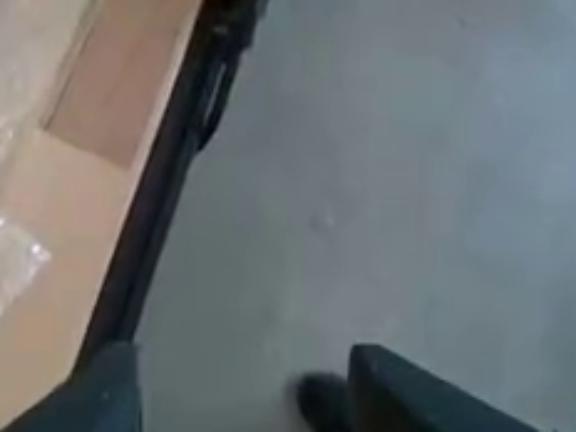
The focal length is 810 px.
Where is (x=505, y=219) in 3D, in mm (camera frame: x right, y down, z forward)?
(395, 9, 1559)

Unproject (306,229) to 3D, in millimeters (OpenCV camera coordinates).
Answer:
(26, 23, 1334)

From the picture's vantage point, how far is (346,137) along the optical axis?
4.636 ft

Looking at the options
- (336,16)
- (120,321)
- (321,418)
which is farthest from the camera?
(336,16)

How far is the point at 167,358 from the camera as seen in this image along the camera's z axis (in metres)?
1.17

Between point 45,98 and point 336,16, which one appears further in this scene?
point 336,16

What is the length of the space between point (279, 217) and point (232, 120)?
0.17 m

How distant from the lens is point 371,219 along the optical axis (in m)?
1.40

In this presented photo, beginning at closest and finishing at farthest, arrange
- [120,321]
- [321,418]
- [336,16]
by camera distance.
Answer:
[120,321], [321,418], [336,16]

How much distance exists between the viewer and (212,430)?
46.60 inches

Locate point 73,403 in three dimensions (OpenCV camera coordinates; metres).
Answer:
(-0.023, 0.020, 0.081)

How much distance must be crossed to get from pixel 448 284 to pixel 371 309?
0.17m

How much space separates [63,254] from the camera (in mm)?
333

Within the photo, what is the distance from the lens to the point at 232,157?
4.228 ft

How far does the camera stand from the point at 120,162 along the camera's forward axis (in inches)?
14.02

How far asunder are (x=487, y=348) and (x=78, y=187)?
4.070ft

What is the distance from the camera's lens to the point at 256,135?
52.04 inches

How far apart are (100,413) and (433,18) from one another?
157.1cm

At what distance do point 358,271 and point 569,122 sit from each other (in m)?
0.62

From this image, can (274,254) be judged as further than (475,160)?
No

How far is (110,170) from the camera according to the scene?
35.2cm

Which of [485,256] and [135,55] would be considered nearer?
[135,55]

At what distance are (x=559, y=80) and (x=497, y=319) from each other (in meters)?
0.53
